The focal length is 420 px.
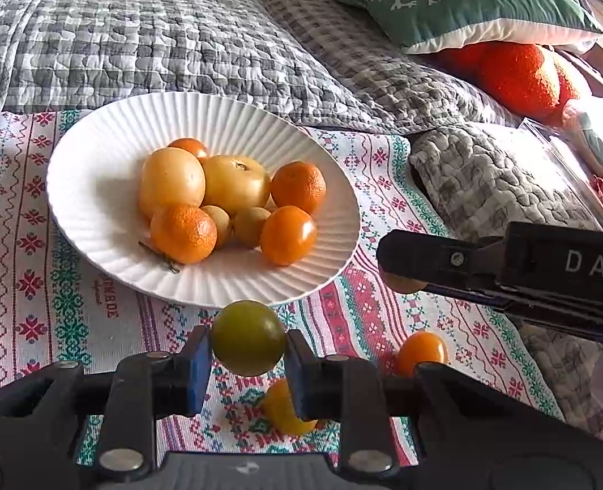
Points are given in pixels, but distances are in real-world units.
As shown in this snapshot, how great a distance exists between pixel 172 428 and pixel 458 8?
56.6 cm

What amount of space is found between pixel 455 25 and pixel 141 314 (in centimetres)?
51.3

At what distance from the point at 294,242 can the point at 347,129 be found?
0.20m

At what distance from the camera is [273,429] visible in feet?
0.70

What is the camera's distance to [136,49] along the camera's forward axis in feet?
1.12

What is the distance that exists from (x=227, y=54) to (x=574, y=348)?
417 mm

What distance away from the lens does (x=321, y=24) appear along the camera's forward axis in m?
0.61

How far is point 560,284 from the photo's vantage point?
0.09 meters

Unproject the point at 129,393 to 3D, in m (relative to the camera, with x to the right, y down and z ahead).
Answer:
(-0.035, 0.032, 0.080)

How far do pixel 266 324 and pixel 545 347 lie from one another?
29.3 cm

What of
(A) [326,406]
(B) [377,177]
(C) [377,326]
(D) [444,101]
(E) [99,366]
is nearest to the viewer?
(A) [326,406]

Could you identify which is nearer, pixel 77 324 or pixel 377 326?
pixel 77 324

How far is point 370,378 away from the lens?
0.312ft

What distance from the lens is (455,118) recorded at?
1.485ft

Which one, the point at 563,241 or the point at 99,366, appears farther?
the point at 99,366

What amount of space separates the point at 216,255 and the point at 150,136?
117 millimetres

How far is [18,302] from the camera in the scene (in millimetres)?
201

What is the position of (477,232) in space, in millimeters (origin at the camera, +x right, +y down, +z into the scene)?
(173, -12, 389)

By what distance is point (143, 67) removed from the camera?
0.34m

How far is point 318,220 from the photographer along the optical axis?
296 mm

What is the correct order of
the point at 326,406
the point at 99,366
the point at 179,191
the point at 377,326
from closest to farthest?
the point at 326,406
the point at 99,366
the point at 179,191
the point at 377,326

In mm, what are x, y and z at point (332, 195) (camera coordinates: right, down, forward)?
(23, -36, 309)

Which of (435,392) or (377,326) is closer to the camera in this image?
(435,392)
